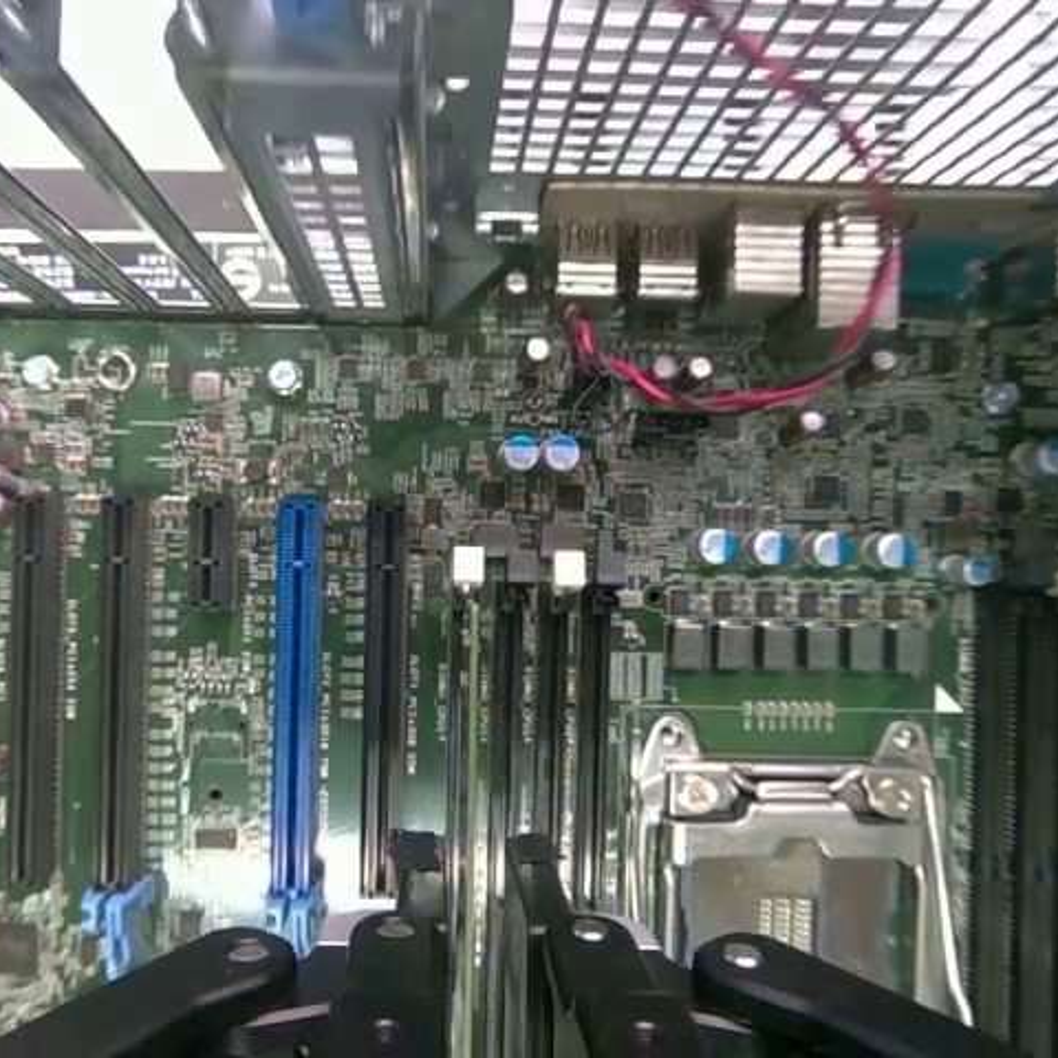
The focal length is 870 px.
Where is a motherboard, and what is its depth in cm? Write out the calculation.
Position in the image: (285, 596)
Edges: (468, 326), (487, 960)
Size in pixels = √((487 − 468)² + (960 − 326)²) = 634 px
Real size ≈ 15.0 cm
Depth = focal length × real size ÷ size in pixels = 870 × 15.0 ÷ 634 = 20.6 cm
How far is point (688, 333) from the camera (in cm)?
20.5
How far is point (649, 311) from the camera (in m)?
0.203
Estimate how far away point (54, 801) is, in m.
0.203
